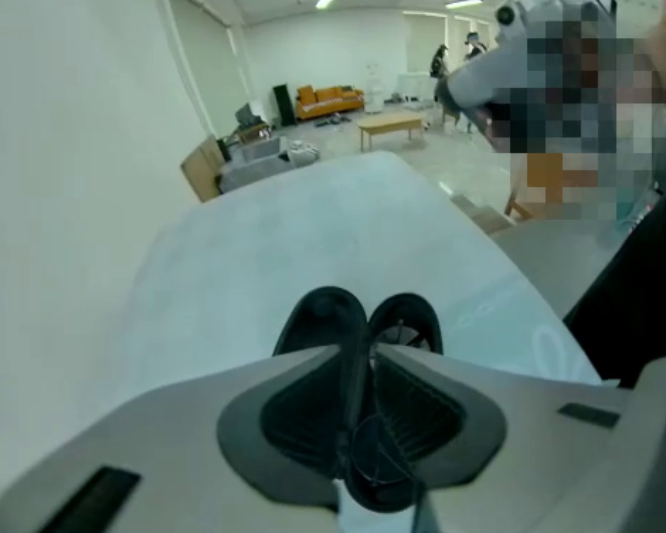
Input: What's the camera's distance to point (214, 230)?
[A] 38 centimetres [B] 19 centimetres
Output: A
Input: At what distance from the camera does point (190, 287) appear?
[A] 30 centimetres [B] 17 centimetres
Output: A
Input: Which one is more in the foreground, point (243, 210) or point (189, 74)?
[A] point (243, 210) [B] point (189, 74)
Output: A
